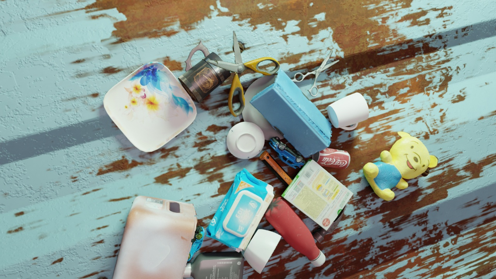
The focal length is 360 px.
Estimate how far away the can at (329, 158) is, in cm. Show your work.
Edges: (312, 155), (350, 160)
Real span across the view ≈ 10.9 cm
Apparent span = sqrt((350 - 312)^2 + (160 - 155)^2) = 38 px
Depth = focal length * real span / apparent span = 360 * 10.9 / 38 = 103.3 cm
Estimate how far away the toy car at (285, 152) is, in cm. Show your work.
Edges: (269, 140), (302, 166)
Real span across the view ≈ 11.5 cm
Apparent span = sqrt((302 - 269)^2 + (166 - 140)^2) = 42 px
Depth = focal length * real span / apparent span = 360 * 11.5 / 42 = 98.6 cm
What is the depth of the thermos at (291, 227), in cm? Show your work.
Edges: (270, 203), (323, 263)
Real span across the view ≈ 22.6 cm
Apparent span = sqrt((323 - 270)^2 + (263 - 203)^2) = 80 px
Depth = focal length * real span / apparent span = 360 * 22.6 / 80 = 101.7 cm
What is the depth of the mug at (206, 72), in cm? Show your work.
Edges: (183, 87), (218, 55)
Real span across the view ≈ 11.7 cm
Apparent span = sqrt((218 - 183)^2 + (87 - 55)^2) = 47 px
Depth = focal length * real span / apparent span = 360 * 11.7 / 47 = 89.6 cm
